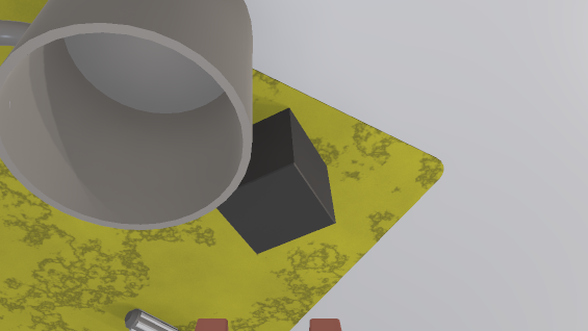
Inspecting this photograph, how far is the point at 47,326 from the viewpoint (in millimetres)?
374

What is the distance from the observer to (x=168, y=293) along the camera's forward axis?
35.8 cm

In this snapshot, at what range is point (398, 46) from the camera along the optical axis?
251 millimetres

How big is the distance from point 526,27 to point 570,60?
33 millimetres

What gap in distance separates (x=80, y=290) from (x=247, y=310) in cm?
11.0

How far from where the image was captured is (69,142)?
0.713 feet

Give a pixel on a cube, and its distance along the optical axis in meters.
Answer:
[280, 186], 0.243 meters

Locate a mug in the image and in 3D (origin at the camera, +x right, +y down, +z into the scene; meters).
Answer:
[124, 97], at (-0.080, -0.032, 0.255)

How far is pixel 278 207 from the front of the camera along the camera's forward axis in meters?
0.252

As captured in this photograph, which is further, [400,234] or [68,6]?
[400,234]

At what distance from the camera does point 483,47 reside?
0.834 ft

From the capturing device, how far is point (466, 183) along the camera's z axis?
310mm

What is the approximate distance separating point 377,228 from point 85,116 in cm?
18.0

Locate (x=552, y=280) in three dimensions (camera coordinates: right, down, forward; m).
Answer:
(0.178, 0.079, 0.374)

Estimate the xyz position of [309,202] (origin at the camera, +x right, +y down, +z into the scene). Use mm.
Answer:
(7, 17, 251)

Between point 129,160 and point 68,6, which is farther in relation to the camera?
point 129,160

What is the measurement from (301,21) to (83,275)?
0.708ft

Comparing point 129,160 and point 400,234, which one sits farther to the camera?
point 400,234

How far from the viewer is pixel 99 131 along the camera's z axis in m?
0.235

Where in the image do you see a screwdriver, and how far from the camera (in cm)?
(155, 330), 36.4 cm
